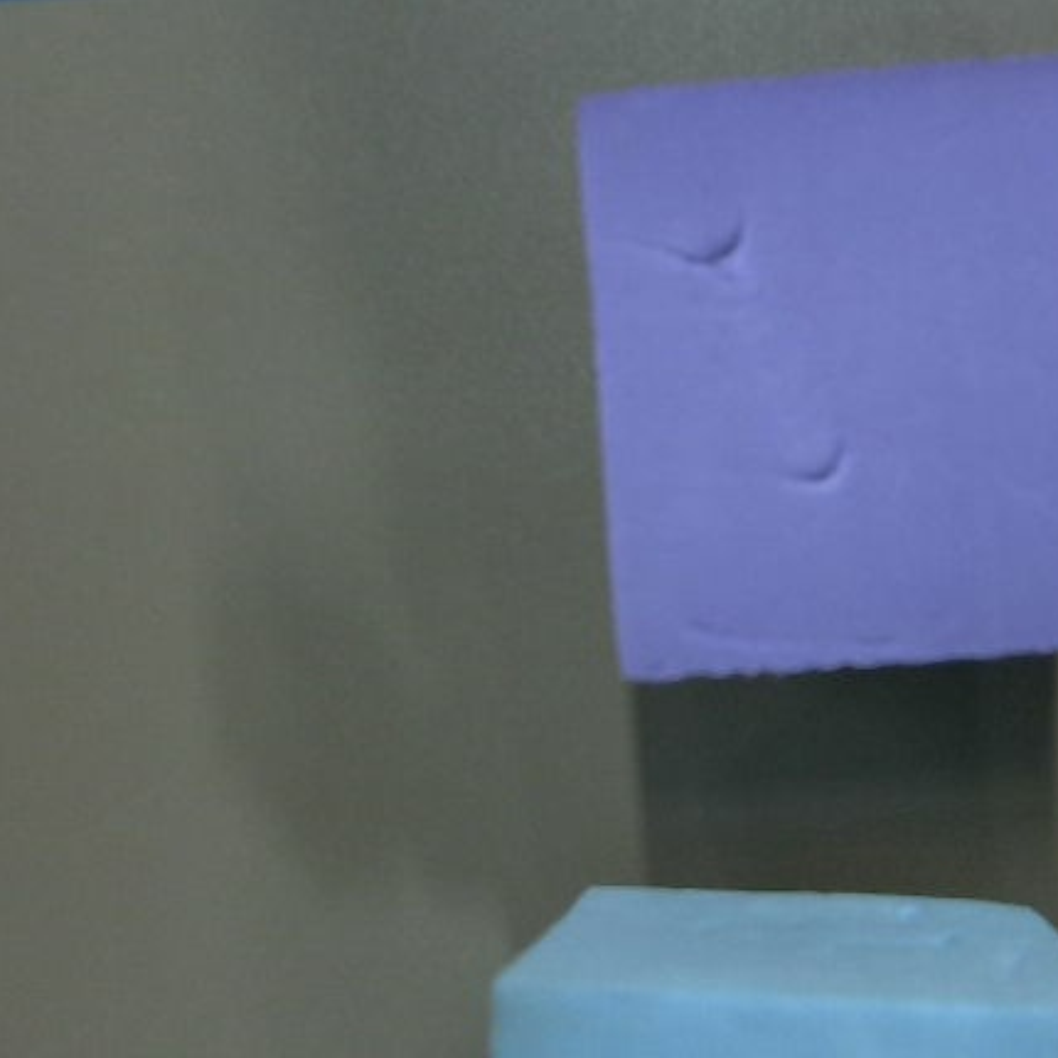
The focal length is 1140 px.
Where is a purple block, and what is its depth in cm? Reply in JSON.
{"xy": [896, 370], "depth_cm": 11.3}
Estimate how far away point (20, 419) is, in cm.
17.7
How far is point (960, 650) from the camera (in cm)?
11.3
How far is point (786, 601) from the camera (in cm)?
11.3
